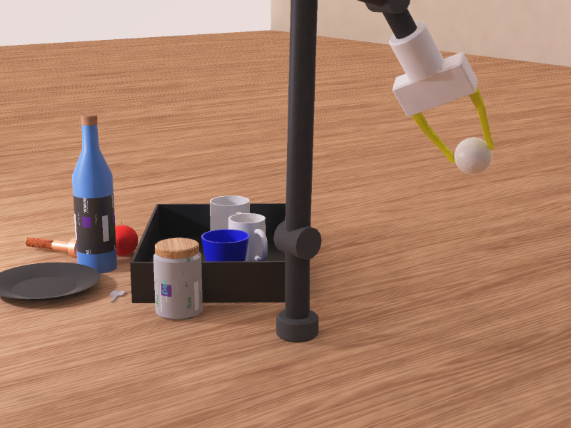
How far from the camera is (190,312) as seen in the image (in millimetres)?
1629

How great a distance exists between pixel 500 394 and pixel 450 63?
57.6cm

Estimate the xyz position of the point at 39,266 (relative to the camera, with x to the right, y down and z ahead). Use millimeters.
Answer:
(-470, 100, 1861)

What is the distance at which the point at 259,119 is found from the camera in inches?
138.42

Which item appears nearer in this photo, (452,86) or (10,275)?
(452,86)

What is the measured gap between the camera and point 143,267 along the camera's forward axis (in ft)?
5.558

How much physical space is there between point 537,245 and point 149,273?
83.6cm

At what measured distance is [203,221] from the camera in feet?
6.837

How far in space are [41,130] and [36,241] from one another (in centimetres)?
140.1

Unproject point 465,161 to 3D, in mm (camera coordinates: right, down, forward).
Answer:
(319, -93, 1722)

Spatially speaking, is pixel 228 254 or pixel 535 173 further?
pixel 535 173

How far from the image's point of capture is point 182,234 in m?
2.091

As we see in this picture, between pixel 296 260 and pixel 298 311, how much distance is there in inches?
3.32

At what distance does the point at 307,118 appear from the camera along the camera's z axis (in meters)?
1.464

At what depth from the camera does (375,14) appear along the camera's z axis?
622.2cm

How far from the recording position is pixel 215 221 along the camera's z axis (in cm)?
197.3

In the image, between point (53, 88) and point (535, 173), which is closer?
point (535, 173)
